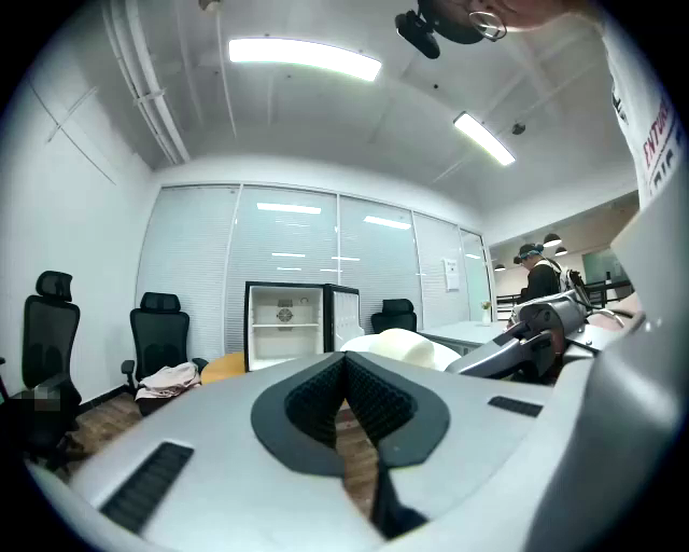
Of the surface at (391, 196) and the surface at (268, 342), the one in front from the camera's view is the surface at (268, 342).
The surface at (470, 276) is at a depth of 7.7 feet.
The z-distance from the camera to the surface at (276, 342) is 2.9 feet.
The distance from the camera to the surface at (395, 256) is 6.1 feet.
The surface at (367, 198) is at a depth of 6.1 feet.
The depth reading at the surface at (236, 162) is 4.7 feet.
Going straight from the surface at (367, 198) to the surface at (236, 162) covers 5.3 feet.
